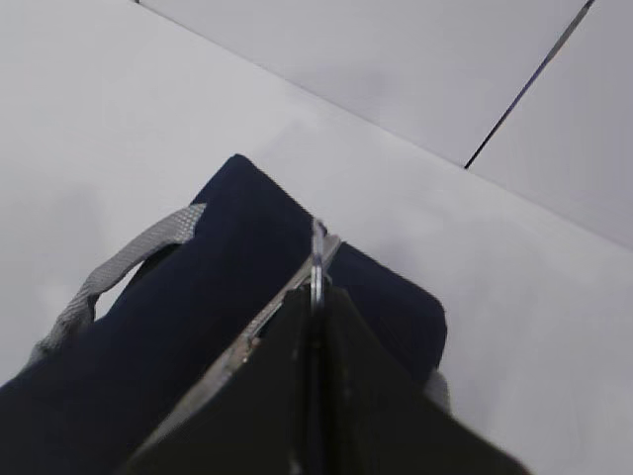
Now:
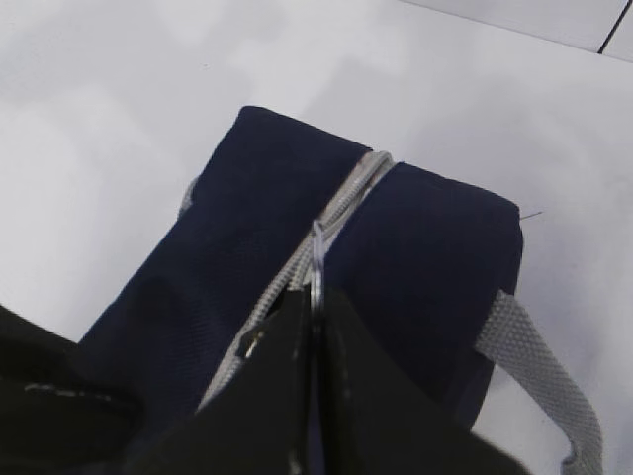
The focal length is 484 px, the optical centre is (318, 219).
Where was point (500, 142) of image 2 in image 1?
[380, 232]
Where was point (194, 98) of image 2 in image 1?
[90, 139]
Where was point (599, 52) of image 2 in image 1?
[466, 168]
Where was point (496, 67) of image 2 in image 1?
[383, 166]
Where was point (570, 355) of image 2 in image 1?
hidden
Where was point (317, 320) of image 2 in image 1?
on the gripper
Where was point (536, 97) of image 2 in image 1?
[414, 198]
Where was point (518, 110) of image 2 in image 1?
[398, 207]
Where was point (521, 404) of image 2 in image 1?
out of view
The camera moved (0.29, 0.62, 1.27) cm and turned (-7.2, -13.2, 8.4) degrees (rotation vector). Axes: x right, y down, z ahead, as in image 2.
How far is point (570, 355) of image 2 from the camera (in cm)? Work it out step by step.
Same point in image 1: hidden, so can't triangulate
Depth ≈ 33.9 cm
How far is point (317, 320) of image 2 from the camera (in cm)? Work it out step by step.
Same point in image 1: it moves with the camera, so can't triangulate
Depth ≈ 10.8 cm
